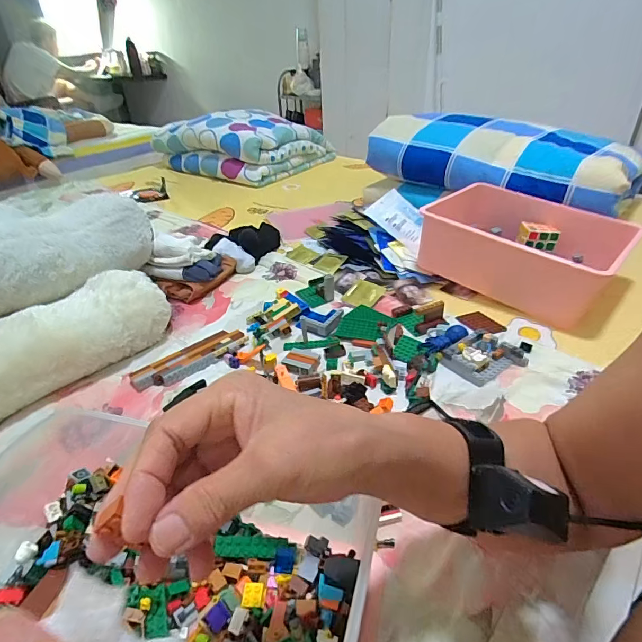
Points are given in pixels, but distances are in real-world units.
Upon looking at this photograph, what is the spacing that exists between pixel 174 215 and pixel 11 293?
0.605 metres

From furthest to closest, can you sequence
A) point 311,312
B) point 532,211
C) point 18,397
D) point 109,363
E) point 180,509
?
1. point 532,211
2. point 311,312
3. point 109,363
4. point 18,397
5. point 180,509

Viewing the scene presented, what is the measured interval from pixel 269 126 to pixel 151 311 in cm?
97.3

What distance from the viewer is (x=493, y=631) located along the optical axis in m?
0.305

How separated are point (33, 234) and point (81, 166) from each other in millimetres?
1623

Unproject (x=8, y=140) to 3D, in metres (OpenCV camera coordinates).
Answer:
(-1.321, -0.763, 1.705)

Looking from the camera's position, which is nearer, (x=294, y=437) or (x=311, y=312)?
(x=294, y=437)

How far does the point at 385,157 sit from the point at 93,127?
6.671ft

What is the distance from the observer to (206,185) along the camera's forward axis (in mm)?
1400

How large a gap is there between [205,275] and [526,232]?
0.600m

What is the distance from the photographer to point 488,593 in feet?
1.060

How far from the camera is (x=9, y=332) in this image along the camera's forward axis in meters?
0.518

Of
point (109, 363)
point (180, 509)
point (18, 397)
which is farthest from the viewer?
point (109, 363)

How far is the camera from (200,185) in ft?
4.616

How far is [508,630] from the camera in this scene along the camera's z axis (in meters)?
0.306

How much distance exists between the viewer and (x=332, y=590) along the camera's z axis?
1.005 feet

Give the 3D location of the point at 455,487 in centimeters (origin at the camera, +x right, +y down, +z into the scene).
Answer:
(8.3, 10.2, 24.8)

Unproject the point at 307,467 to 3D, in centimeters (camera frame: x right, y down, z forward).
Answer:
(-0.6, 6.8, 18.5)

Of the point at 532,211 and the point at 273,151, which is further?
the point at 273,151

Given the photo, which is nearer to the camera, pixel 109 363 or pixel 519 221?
pixel 109 363

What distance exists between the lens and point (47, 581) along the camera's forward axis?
32.2 cm

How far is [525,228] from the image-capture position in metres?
0.752

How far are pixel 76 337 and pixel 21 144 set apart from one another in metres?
1.706
